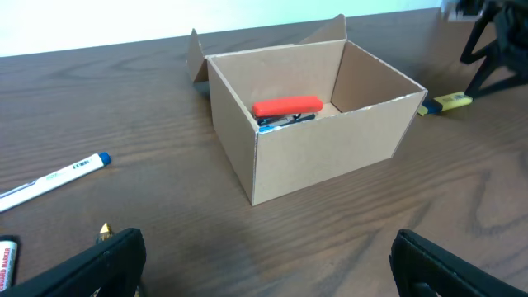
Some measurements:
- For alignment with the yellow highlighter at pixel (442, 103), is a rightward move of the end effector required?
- yes
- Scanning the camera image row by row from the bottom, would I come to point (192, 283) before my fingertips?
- yes
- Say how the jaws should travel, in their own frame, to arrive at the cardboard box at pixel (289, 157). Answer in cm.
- right by 2.1 centimeters, then down by 4.1 centimeters, then forward by 14.2 centimeters
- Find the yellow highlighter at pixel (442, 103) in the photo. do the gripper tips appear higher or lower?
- lower
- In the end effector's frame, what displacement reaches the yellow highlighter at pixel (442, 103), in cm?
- right by 27.4 centimeters, then down by 4.6 centimeters, then forward by 33.1 centimeters
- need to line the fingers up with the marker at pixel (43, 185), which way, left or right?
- left
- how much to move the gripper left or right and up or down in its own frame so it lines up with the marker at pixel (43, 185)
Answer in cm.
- left by 21.9 centimeters, then down by 7.5 centimeters
